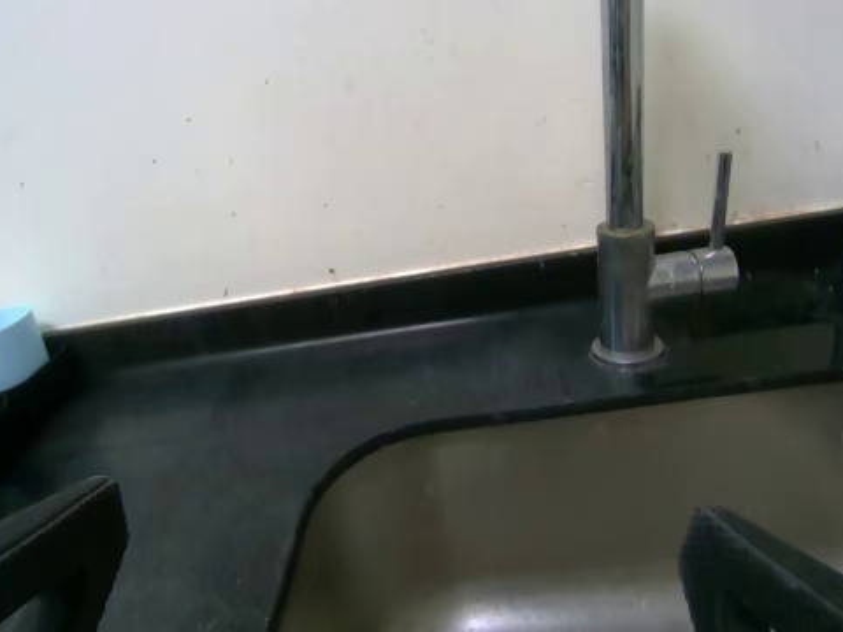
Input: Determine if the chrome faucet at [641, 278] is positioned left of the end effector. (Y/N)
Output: N
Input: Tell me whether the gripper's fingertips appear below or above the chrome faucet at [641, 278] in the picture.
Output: In the picture, the gripper's fingertips are below the chrome faucet at [641, 278].
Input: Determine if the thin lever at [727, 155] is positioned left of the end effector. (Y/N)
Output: N
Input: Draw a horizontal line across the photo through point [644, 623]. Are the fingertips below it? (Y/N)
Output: N.
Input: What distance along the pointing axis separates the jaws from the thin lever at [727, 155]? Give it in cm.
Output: Looks like 30.5 centimetres.
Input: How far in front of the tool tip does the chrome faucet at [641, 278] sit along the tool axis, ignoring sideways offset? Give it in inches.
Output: It's 11.5 inches.
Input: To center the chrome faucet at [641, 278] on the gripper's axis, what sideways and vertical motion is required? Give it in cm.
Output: Go 15.8 centimetres right and 8.3 centimetres down.
